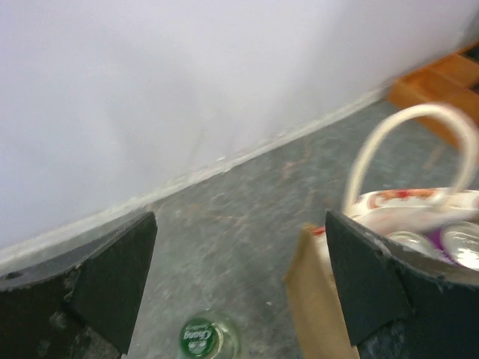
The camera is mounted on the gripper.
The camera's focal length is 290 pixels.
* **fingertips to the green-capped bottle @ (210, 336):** 11.4 cm
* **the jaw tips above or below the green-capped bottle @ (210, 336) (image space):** Above
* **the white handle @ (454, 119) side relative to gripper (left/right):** Right
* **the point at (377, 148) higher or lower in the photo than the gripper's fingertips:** Higher
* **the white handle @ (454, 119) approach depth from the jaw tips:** 10.7 cm
